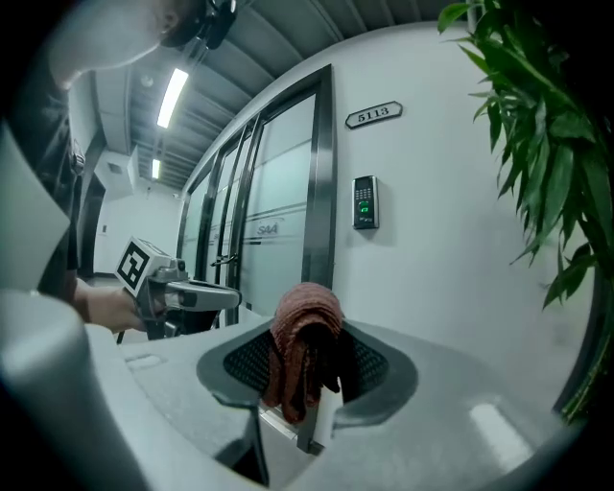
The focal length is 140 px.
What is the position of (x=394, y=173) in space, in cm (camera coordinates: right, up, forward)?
(30.3, 25.4, 43.4)

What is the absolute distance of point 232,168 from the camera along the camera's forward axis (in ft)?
3.88

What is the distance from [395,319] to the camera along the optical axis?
0.37 meters

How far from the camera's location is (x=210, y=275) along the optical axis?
1.35 m

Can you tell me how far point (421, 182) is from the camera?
37.7cm

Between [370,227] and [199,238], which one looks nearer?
[370,227]

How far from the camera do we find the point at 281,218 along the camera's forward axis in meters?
0.82

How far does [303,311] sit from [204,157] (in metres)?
3.85

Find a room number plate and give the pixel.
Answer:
(373, 115)

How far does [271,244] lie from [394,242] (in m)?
0.64

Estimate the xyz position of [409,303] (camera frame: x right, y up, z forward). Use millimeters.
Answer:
(297, -170, 361)

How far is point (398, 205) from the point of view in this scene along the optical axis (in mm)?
419

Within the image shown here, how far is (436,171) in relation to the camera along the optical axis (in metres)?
0.35

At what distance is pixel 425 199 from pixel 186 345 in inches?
22.02

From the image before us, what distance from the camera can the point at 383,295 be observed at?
16.13 inches

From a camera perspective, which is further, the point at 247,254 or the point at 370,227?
the point at 247,254

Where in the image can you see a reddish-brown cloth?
[301,347]

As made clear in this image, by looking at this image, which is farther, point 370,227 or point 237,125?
point 237,125

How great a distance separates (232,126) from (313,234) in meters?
2.46
